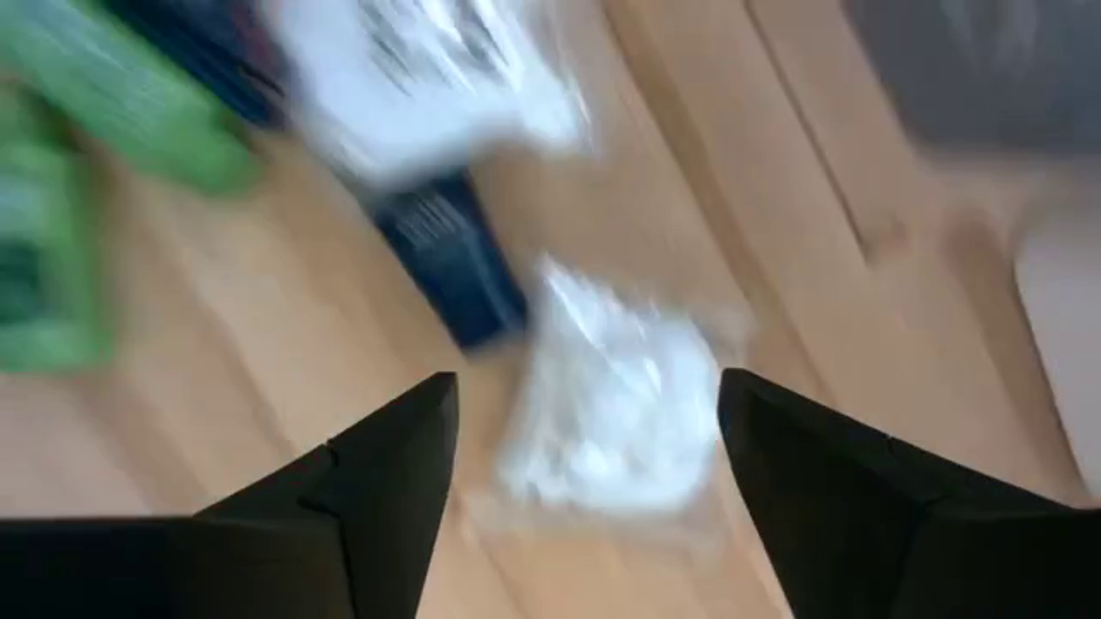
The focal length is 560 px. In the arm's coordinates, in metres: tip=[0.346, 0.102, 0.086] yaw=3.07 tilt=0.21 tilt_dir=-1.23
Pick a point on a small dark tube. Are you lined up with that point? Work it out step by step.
Small dark tube: at (451, 258)
Spot straight below the gripper: (599, 315)
Error right in the image: about -0.050 m
Error up in the image: about 0.022 m
Image right, in the arm's axes = (cos(yaw), sin(yaw)) = (cos(3.07), sin(3.07)) = (-0.997, 0.072)
Image up, in the arm's axes = (-sin(yaw), cos(yaw)) = (-0.072, -0.997)
Move = error right * image right + error up * image up = -0.050 * (-0.997, 0.072) + 0.022 * (-0.072, -0.997) = (0.048, -0.026) m
Goal = tip + move = (0.346, 0.102) + (0.048, -0.026) = (0.394, 0.076) m
Distance to move = sqrt(0.048^2 + (-0.026)^2) = 0.055 m
Lined up (within 0.02 m)? 0.055 >= 0.02, so no
